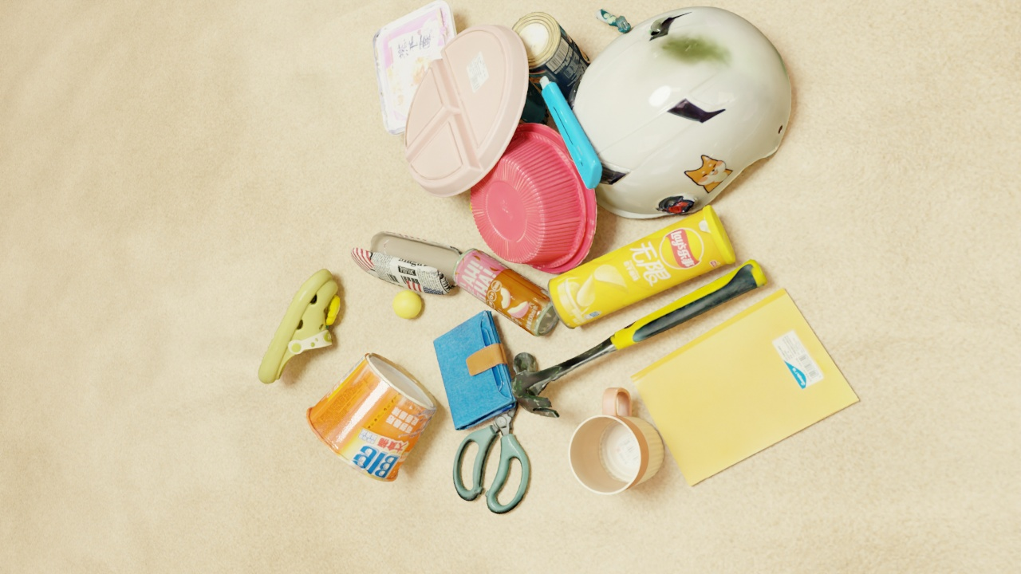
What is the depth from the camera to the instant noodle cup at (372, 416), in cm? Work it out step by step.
Edge pixels: (308, 409), (397, 476)
Actual span parallel to the image plane ≈ 14.7 cm
Apparent span = sqrt((397 - 308)^2 + (476 - 409)^2) = 111 px
Focal length ≈ 730 px
Distance from the camera = focal length * actual span / apparent span = 730 * 14.7 / 111 = 96.7 cm
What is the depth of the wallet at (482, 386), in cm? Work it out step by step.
Edge pixels: (463, 322), (488, 419)
Actual span parallel to the image plane ≈ 13.2 cm
Apparent span = sqrt((488 - 463)^2 + (419 - 322)^2) = 100 px
Distance from the camera = focal length * actual span / apparent span = 730 * 13.2 / 100 = 96.4 cm
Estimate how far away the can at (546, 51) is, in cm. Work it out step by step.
Edge pixels: (512, 27), (573, 98)
Actual span parallel to the image plane ≈ 11.9 cm
Apparent span = sqrt((573 - 512)^2 + (98 - 27)^2) = 94 px
Distance from the camera = focal length * actual span / apparent span = 730 * 11.9 / 94 = 92.4 cm
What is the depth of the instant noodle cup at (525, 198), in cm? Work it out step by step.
Edge pixels: (533, 123), (534, 268)
Actual span parallel to the image plane ≈ 17.8 cm
Apparent span = sqrt((534 - 533)^2 + (268 - 123)^2) = 145 px
Distance from the camera = focal length * actual span / apparent span = 730 * 17.8 / 145 = 89.6 cm
